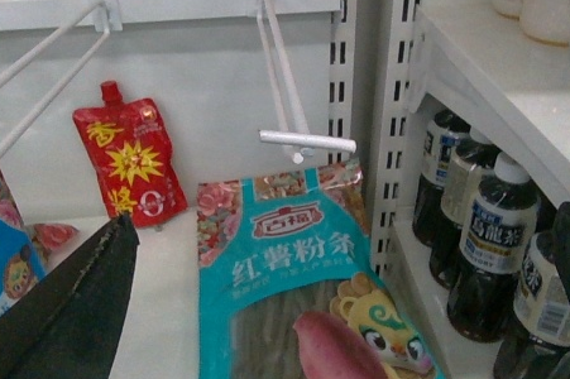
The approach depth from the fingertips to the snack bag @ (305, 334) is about 195 millimetres.
